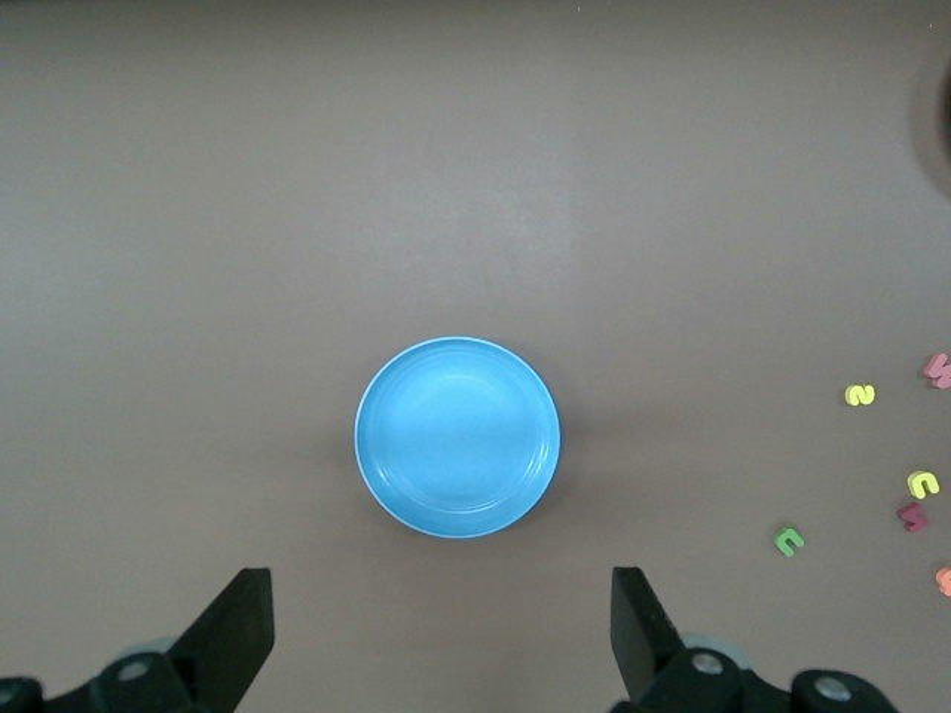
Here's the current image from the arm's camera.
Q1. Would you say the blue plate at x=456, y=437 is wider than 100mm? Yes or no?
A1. yes

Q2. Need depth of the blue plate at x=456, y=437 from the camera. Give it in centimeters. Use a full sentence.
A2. Seen from the camera, the blue plate at x=456, y=437 lies at a depth of 57.2cm.

